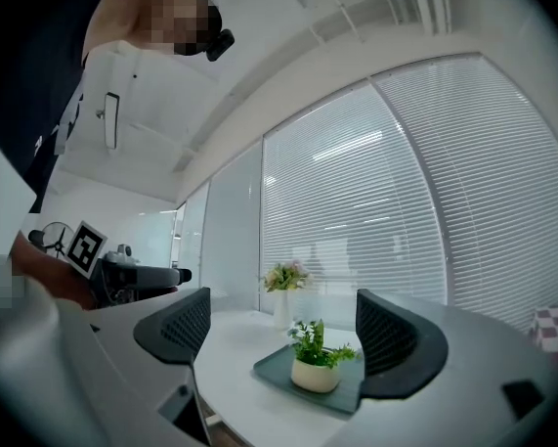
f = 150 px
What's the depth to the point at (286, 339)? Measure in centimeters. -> Looks like 54.3 cm.
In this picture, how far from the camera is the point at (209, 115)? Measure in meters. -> Roughly 2.015 m.
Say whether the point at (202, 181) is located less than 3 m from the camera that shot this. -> yes
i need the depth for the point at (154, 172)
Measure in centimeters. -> 278.1 cm.
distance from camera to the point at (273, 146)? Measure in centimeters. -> 121.6 cm, roughly.
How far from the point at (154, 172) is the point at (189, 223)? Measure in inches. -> Around 75.0 in.
